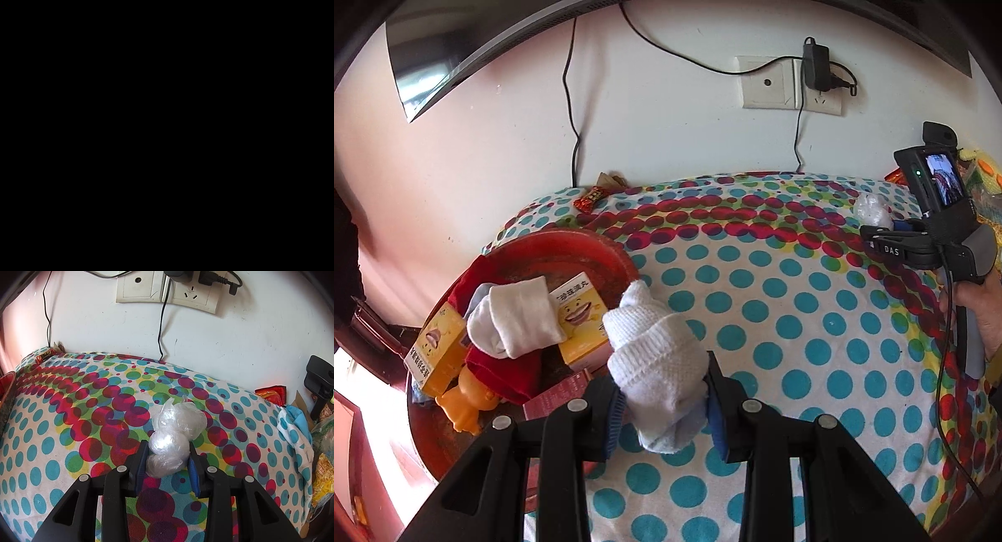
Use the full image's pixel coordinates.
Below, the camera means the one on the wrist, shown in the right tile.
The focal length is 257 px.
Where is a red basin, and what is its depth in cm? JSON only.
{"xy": [581, 249], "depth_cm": 29.5}
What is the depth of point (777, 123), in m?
0.303
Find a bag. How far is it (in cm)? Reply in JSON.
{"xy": [870, 208], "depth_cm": 22.5}
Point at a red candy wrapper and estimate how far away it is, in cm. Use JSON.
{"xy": [590, 198], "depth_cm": 37.2}
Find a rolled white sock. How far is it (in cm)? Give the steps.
Pixel: (657, 358)
Edge pixels: (614, 382), (704, 347)
Apparent size = √((704 − 614)² + (382 − 347)²) = 97 px
Real size ≈ 3.7 cm
Depth = focal length × real size / apparent size = 257 × 3.7 / 97 = 9.8 cm
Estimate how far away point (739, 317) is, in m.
0.215
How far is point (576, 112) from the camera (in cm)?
31.1
